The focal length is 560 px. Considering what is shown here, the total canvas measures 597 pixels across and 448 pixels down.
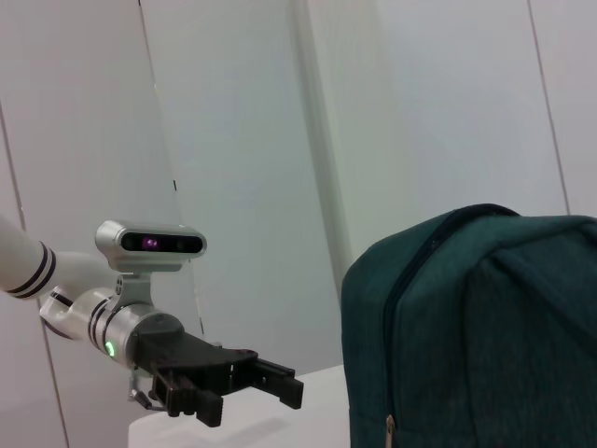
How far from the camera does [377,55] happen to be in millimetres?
1063

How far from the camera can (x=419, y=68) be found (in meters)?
0.941

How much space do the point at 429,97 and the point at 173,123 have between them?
74.3cm

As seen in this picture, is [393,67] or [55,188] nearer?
[393,67]

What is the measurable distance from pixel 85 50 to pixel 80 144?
232mm

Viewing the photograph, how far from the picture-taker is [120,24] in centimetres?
143.0

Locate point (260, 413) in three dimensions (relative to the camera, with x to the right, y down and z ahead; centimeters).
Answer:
(-5.2, 22.2, 67.4)

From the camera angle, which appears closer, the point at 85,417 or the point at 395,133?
the point at 395,133

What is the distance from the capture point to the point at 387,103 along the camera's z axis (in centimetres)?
106.2

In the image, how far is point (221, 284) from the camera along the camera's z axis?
4.811 feet

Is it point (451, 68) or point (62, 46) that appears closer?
point (451, 68)

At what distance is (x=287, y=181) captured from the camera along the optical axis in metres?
1.441

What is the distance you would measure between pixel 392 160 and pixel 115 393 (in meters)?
0.945

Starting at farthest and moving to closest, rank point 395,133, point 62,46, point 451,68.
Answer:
1. point 62,46
2. point 395,133
3. point 451,68

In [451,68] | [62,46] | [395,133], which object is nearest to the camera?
[451,68]

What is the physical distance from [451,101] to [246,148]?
0.680 m

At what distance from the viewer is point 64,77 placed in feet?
4.641

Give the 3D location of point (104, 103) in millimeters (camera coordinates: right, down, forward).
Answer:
(-502, -308, 1429)

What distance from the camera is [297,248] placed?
57.24 inches

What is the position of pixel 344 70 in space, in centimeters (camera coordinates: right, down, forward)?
(8.5, -33.1, 120.5)

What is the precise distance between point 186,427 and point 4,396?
0.992m

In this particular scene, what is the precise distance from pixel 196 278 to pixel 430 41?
856mm

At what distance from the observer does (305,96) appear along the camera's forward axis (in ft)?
4.727
